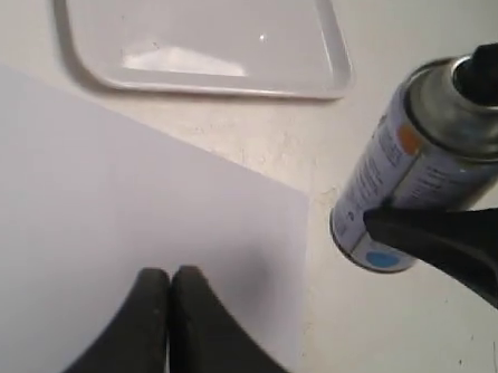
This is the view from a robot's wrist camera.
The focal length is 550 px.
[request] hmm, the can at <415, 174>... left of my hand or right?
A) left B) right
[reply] B
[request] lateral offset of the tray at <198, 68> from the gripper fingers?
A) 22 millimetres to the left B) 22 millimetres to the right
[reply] B
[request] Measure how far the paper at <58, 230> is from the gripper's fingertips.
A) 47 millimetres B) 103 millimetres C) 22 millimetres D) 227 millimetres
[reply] D
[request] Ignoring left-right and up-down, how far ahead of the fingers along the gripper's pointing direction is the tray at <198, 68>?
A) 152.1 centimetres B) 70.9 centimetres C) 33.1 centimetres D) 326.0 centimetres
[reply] C
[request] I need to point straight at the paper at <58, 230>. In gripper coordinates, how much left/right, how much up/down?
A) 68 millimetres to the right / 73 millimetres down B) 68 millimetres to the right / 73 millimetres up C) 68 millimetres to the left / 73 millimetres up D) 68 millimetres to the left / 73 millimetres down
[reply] D
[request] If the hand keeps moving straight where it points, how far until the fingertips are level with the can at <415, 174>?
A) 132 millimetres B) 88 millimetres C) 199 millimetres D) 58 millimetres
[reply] A
